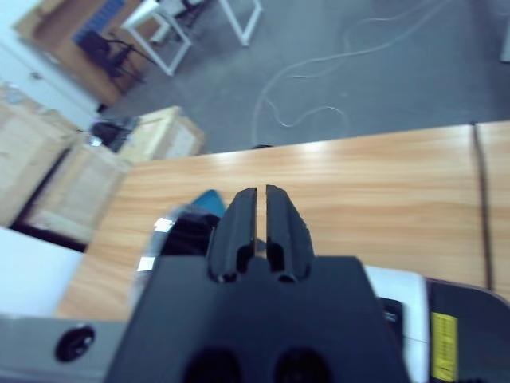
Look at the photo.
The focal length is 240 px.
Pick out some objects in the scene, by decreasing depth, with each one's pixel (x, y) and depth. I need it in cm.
black folding chair: [100, 49]; 323.8 cm
white cable: [347, 45]; 188.2 cm
wooden crate: [166, 132]; 128.6 cm
wooden crate: [30, 145]; 101.1 cm
wooden crate: [72, 204]; 93.5 cm
blue plastic object: [210, 200]; 61.8 cm

